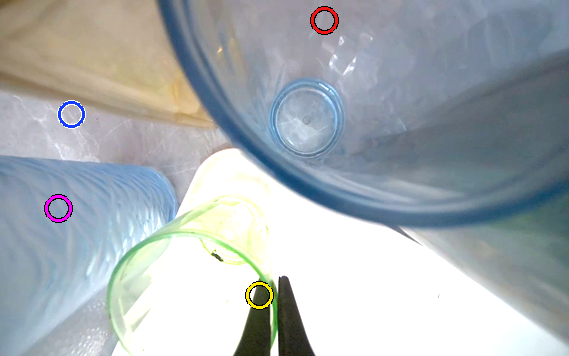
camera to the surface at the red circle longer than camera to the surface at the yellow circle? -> yes
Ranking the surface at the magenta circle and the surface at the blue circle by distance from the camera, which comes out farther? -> the surface at the blue circle
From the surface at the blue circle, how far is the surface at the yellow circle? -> 21.0cm
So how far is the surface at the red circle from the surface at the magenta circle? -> 20.1cm
